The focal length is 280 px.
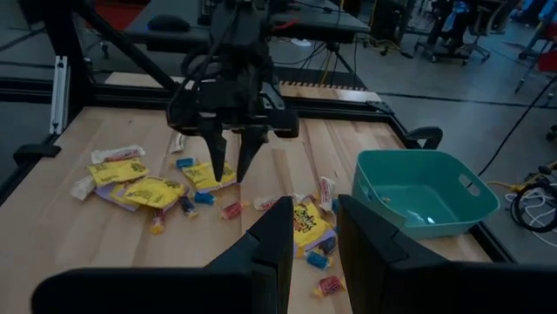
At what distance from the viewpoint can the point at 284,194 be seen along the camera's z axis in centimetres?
48.6

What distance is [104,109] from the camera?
0.61 meters

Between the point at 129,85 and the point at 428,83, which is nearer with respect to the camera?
the point at 129,85

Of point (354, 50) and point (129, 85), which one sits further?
point (354, 50)

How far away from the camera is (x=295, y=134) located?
16.31 inches

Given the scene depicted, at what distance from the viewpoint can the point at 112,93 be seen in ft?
2.09

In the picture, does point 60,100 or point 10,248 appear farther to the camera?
point 60,100

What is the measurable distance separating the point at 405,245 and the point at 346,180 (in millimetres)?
483

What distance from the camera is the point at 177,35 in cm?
85.6

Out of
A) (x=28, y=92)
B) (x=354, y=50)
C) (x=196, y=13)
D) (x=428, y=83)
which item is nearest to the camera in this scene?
(x=28, y=92)

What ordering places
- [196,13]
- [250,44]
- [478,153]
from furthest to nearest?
[478,153]
[196,13]
[250,44]

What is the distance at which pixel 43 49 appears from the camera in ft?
8.90

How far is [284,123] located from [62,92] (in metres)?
0.46

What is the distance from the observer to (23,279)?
0.32 meters

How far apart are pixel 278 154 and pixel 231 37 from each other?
0.894ft

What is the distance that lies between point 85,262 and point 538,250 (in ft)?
7.02

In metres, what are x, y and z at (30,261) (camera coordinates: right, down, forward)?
(-0.302, 0.123, 0.338)

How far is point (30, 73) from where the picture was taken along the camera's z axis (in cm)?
225.6

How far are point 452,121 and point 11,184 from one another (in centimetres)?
312.0

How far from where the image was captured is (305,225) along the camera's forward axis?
0.42 m

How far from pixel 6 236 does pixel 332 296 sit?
0.42 metres

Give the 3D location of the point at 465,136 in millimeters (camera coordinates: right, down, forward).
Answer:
(1659, -199, 2541)

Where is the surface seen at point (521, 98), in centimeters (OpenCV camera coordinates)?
(294.6, -72.9, 344.1)
